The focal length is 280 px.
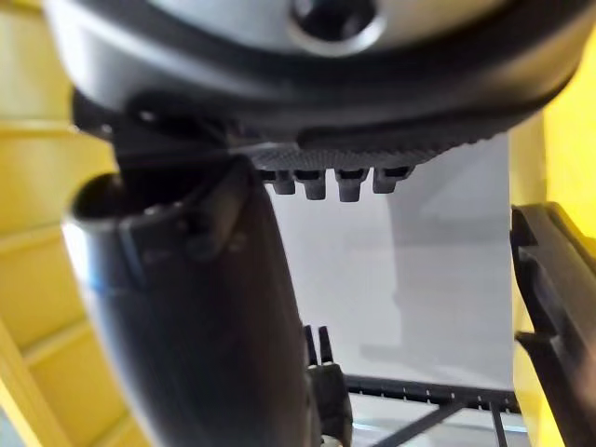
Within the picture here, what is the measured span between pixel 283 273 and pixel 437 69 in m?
0.050

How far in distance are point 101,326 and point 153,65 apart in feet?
0.151

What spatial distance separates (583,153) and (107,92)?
0.508 ft

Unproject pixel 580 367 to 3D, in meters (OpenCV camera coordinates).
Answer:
(0.104, 0.052, 0.105)

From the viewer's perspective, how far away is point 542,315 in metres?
0.142

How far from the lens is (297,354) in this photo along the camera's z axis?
71 millimetres

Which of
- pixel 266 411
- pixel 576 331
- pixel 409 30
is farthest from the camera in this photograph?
pixel 576 331

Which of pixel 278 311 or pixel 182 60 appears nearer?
pixel 182 60

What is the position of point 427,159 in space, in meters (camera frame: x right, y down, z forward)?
(0.030, -0.017, 0.068)

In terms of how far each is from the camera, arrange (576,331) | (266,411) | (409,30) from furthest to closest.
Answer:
(576,331), (266,411), (409,30)

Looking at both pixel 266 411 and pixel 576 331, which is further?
pixel 576 331

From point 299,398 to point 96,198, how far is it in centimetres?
6.4

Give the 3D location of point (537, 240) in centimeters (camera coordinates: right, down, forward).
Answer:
(10.7, 0.5, 12.9)

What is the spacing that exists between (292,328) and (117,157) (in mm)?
52

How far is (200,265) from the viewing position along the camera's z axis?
50 mm

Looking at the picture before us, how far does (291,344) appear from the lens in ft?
0.225

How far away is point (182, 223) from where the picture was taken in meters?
0.047

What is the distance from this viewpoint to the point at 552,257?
12.9cm

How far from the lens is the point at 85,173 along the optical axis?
15.2cm

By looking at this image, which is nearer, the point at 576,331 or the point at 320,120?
the point at 320,120

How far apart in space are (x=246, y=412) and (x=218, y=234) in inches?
1.55

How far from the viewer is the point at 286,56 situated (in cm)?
5.4

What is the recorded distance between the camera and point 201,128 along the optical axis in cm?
5.1
